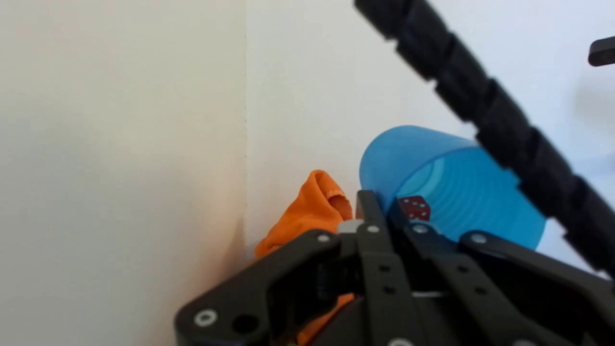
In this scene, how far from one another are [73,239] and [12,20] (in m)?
0.175

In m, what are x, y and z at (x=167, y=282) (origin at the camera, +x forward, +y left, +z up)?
(0.462, 0.187, -0.142)

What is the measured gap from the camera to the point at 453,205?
199 millimetres

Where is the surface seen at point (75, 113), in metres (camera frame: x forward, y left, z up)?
(0.304, 0.202, 0.052)

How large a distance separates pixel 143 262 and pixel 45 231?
0.139 metres

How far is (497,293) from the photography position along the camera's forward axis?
0.087 metres

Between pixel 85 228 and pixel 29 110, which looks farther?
pixel 85 228

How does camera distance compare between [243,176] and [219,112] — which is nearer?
[219,112]

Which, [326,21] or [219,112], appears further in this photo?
[326,21]

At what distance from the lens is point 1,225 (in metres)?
0.252

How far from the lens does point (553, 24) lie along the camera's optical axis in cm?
65.8

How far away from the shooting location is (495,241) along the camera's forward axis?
11.7 cm

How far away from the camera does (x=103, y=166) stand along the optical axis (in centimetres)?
33.6

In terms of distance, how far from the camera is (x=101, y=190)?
336 mm

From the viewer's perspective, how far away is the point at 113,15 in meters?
0.341

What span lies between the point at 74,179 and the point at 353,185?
52.7cm

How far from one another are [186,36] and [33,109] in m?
0.249

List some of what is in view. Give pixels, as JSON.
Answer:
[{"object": "small dark-red die", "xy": [414, 207]}]
